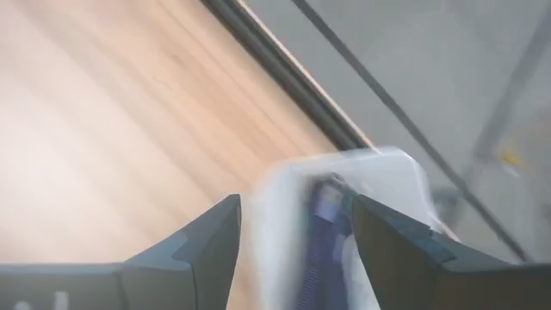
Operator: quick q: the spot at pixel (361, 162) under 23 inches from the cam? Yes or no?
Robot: yes
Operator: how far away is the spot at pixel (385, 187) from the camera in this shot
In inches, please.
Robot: 9.9 inches, roughly.
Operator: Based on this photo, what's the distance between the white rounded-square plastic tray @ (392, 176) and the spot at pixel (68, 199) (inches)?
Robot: 10.2 inches or so.
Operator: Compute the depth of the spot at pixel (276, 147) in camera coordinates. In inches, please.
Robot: Approximately 11.2 inches.
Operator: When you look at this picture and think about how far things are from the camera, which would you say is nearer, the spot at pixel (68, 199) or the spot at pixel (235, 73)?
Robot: Pretty sure it's the spot at pixel (68, 199).
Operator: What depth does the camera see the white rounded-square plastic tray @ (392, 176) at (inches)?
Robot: Estimated at 9.6 inches.
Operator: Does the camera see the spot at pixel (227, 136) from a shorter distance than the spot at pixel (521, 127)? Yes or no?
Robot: yes
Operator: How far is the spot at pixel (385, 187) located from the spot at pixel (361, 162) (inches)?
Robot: Best guess: 1.5 inches.
